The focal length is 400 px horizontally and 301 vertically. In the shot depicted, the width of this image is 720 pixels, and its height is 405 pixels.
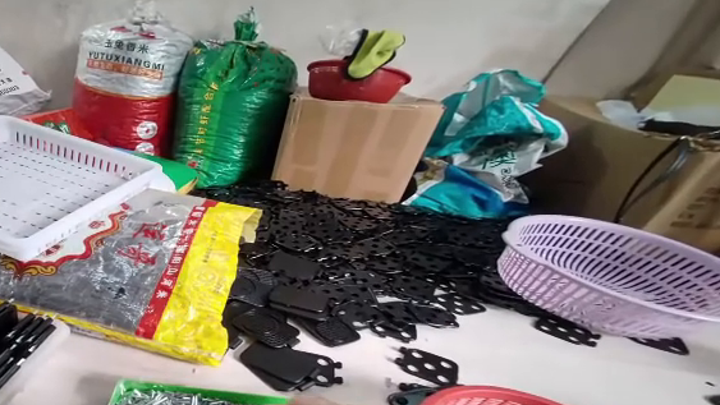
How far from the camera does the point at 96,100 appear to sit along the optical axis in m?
1.002

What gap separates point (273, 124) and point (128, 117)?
388 mm

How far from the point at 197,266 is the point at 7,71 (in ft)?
3.654

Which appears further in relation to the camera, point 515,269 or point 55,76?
point 55,76

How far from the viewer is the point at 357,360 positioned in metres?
0.514

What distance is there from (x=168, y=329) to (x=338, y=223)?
539mm

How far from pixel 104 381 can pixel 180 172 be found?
2.631 ft

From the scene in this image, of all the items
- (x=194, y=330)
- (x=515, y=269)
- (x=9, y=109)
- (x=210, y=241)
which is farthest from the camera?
(x=9, y=109)

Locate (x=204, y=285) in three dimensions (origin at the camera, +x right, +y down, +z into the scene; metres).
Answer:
(-0.172, 0.128, 0.461)

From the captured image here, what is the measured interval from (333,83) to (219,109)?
26.9cm

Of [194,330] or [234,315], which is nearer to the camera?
[194,330]

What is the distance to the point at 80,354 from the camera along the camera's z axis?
1.150 feet

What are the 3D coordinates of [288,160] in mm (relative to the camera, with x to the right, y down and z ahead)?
(-161, -138, 1031)

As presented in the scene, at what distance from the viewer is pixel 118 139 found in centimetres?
100.8

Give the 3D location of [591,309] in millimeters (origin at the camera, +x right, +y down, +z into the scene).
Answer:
(304, 209, 737)

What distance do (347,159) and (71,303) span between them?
0.778m

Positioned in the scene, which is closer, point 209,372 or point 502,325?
point 209,372

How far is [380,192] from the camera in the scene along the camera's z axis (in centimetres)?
109.6

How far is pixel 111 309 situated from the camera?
0.384 metres

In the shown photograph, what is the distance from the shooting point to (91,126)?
98.4 centimetres

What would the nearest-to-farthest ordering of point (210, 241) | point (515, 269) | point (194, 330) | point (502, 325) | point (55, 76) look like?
1. point (194, 330)
2. point (210, 241)
3. point (502, 325)
4. point (515, 269)
5. point (55, 76)

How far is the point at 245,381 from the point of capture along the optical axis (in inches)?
16.17

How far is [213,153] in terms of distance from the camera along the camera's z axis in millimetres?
1049
